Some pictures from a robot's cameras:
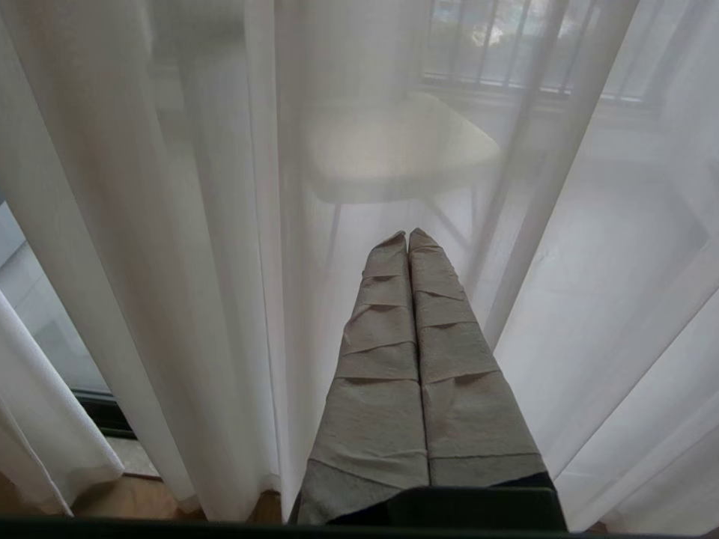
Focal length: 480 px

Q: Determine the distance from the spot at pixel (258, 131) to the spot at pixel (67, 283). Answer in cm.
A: 29
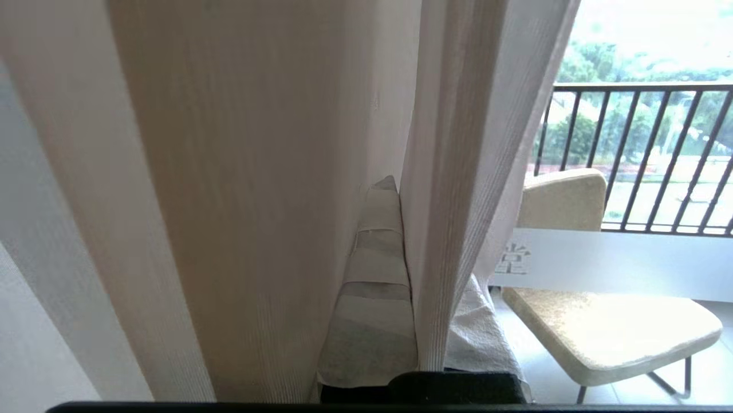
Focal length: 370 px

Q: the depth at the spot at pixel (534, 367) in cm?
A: 156
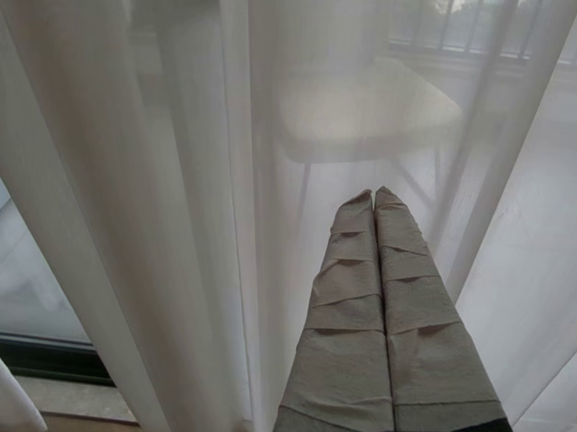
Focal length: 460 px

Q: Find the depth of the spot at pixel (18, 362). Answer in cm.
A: 124
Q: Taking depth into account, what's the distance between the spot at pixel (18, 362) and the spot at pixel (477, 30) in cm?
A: 132
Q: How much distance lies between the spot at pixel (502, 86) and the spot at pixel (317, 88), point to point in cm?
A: 18
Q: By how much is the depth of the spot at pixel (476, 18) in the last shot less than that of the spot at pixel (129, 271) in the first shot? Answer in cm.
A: 9
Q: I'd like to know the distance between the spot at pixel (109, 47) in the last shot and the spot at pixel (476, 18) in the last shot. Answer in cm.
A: 32
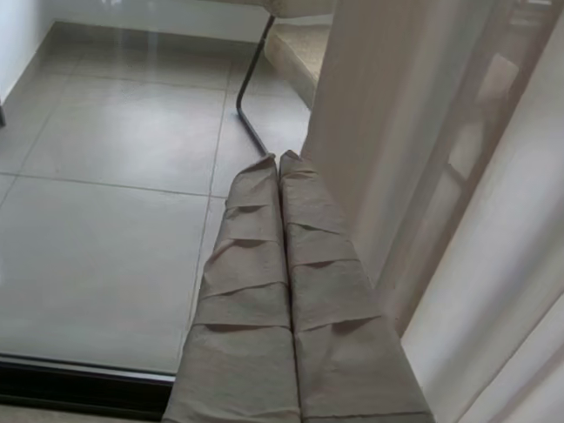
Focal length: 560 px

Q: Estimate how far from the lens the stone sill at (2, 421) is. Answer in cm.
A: 106
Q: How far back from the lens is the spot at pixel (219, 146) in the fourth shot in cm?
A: 171
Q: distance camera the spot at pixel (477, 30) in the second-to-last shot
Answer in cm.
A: 41
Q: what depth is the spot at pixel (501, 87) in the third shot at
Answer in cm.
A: 43
